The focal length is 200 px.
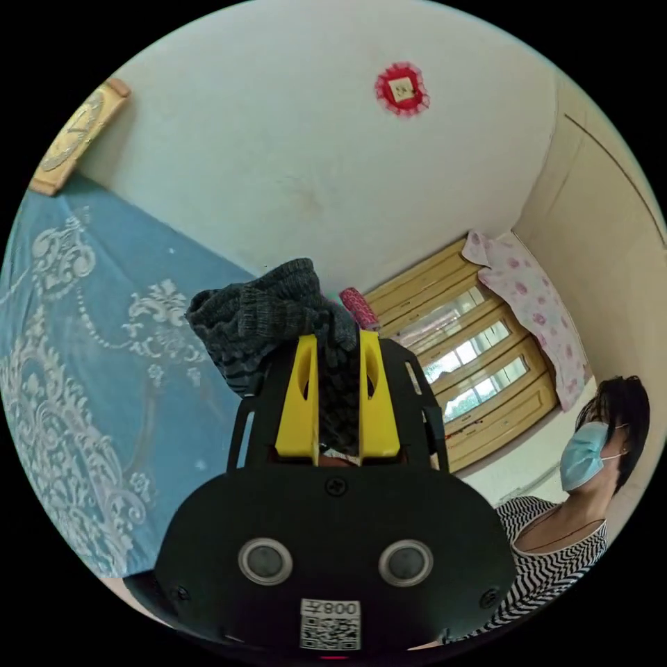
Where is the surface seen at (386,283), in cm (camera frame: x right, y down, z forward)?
(48.2, -54.7, 183.9)

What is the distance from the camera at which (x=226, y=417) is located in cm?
51.6

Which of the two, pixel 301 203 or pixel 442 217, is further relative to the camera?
pixel 442 217

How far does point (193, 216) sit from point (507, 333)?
2339mm

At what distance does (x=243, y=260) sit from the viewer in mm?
905

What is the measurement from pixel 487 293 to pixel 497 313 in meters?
0.210

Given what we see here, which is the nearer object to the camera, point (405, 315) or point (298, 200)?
point (298, 200)

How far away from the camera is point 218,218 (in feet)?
2.030

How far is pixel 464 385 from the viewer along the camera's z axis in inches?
59.45

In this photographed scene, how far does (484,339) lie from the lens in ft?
4.867

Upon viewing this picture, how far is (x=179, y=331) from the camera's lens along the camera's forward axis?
1.634 ft

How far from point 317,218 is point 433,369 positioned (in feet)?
5.005

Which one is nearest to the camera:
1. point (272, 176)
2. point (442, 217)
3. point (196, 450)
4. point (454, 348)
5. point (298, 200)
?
point (196, 450)

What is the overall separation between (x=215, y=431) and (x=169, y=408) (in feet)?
0.483

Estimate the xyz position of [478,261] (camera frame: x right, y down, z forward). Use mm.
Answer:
(1332, -736, 1475)

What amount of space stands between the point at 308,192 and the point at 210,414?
91.6 cm

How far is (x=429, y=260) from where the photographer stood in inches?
66.53

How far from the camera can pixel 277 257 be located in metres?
1.002

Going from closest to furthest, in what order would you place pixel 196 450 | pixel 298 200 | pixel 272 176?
pixel 196 450 < pixel 272 176 < pixel 298 200

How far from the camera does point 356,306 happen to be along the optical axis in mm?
1372

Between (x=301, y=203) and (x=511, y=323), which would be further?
(x=511, y=323)

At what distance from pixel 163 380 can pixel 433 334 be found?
6.076 ft

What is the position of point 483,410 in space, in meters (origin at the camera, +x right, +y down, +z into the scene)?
(1.309, 0.631, 1.386)
